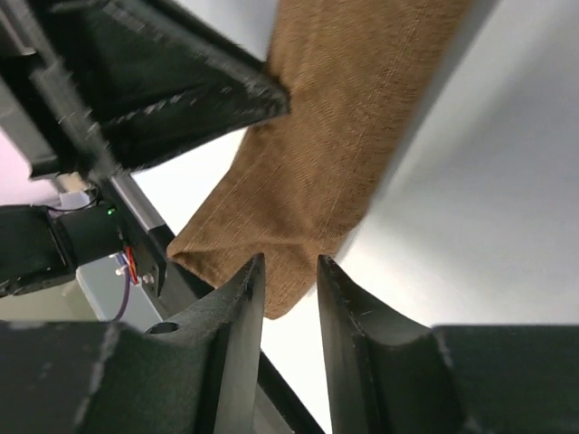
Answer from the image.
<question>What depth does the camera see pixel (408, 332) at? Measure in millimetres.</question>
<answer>It's 67 millimetres away.</answer>
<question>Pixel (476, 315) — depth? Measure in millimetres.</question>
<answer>Roughly 144 millimetres from the viewpoint.</answer>
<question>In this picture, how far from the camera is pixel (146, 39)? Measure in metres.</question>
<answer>0.126 metres from the camera.</answer>
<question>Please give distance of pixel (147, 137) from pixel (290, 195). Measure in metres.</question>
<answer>Roughly 0.072 metres in a straight line.</answer>
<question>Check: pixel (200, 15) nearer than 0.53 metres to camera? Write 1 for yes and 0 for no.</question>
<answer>1</answer>
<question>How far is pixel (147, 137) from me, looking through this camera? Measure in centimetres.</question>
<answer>Roughly 15.6 centimetres.</answer>
